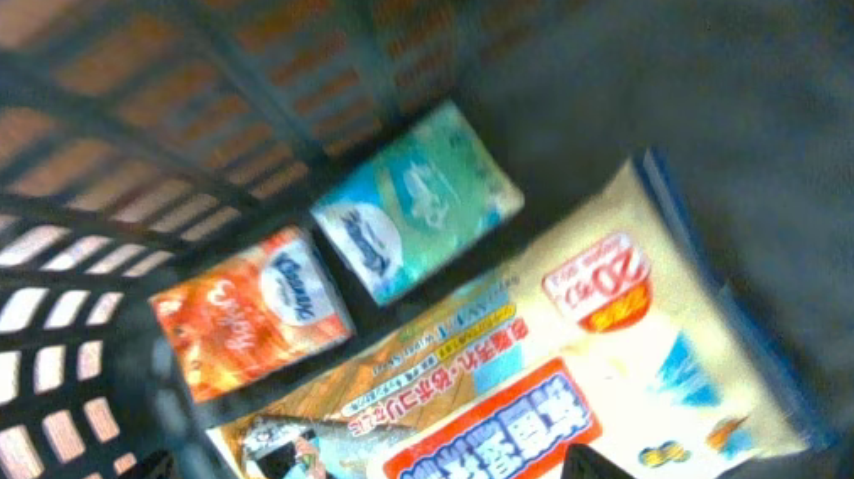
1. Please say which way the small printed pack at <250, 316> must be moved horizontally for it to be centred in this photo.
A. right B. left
A
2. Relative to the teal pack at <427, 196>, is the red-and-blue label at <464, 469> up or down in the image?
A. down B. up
A
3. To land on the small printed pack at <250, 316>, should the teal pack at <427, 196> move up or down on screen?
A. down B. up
A
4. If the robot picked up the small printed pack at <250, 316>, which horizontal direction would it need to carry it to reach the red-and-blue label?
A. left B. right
B
